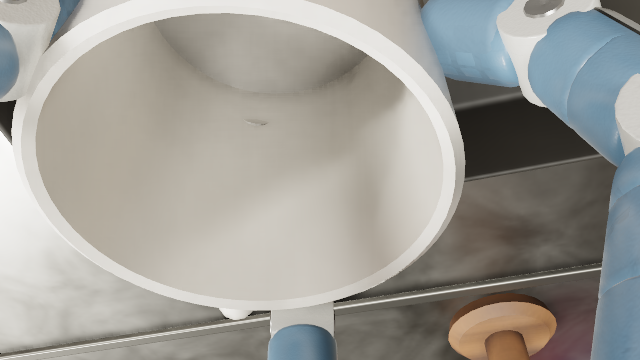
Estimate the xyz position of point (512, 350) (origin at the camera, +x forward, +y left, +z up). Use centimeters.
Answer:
(38.2, -12.3, -10.9)

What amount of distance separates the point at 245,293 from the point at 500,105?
17.6cm

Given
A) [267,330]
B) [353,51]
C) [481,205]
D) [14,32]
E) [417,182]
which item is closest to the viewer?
[14,32]

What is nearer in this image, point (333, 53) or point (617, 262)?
point (617, 262)

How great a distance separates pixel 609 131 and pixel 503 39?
0.028m

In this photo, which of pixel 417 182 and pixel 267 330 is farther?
pixel 267 330

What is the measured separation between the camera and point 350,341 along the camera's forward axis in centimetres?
42.7

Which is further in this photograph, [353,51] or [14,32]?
[353,51]

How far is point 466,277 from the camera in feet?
1.236

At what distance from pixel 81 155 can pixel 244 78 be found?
0.244 feet

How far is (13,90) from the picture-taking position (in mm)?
97

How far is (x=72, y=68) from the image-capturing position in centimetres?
12.3

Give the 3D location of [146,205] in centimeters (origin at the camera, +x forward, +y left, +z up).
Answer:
(15.0, 4.3, -0.6)

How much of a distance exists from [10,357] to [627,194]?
0.455 meters

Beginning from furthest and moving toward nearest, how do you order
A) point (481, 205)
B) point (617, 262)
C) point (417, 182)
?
point (481, 205) → point (417, 182) → point (617, 262)

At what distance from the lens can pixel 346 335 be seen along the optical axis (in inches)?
16.58

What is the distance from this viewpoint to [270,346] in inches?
5.98

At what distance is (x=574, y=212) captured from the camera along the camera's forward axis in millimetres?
337

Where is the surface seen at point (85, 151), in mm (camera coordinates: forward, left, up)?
(135, 53, 6)

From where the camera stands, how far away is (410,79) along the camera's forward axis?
97mm

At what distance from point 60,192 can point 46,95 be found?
29 mm

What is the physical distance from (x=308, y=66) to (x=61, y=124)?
0.089 m

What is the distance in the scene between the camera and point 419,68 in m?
0.097
